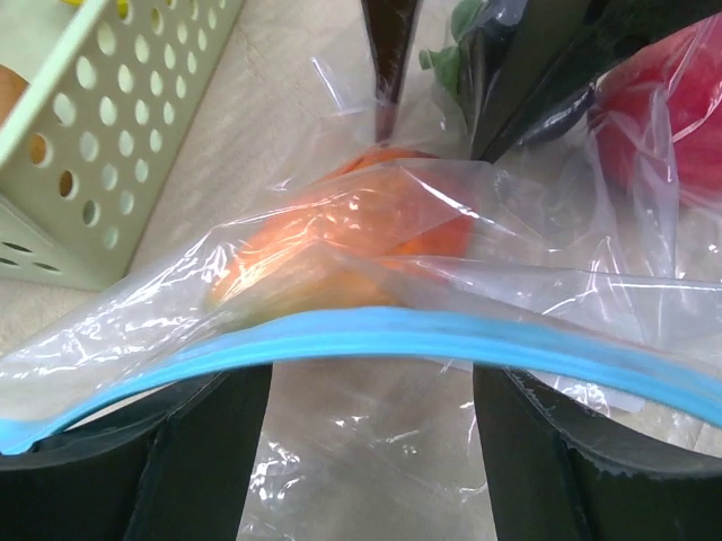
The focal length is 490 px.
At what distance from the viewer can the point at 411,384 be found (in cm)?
17.7

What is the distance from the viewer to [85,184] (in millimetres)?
159

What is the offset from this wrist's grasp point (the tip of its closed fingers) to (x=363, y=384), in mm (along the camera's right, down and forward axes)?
(-2, 17, 29)

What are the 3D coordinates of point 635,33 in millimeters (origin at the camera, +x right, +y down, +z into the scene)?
(66, -57, 112)

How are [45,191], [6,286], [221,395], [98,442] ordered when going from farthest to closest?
[6,286] > [45,191] > [221,395] > [98,442]

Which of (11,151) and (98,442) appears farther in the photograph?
(11,151)

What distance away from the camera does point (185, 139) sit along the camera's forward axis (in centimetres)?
22.7

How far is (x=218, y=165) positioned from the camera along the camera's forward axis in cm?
22.1

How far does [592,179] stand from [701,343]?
8.0 cm

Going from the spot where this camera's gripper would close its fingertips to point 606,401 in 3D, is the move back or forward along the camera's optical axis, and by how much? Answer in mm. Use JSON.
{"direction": "forward", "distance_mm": 24}

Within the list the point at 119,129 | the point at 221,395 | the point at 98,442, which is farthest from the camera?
the point at 119,129

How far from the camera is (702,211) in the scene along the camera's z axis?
19.9 centimetres

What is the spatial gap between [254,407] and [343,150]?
0.133m

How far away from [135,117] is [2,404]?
0.109 meters

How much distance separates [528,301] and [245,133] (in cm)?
14.8

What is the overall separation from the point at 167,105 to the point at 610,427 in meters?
0.197

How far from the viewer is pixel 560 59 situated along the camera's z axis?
0.124 meters

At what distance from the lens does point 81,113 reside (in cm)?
15.0

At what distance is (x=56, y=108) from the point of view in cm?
14.0

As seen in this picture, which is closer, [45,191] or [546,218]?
[45,191]

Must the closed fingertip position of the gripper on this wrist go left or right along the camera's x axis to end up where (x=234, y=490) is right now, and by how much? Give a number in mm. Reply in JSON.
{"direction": "left", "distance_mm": 33}

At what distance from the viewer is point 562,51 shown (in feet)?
0.399

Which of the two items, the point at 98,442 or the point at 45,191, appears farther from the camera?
the point at 45,191

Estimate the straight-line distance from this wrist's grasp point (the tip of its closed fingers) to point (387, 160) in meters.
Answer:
0.063

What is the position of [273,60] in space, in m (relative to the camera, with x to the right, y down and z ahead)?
(-0.044, -0.107, 0.252)

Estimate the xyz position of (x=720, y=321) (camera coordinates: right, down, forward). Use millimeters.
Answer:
(149, 21, 190)

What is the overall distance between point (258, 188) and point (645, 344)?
172 mm
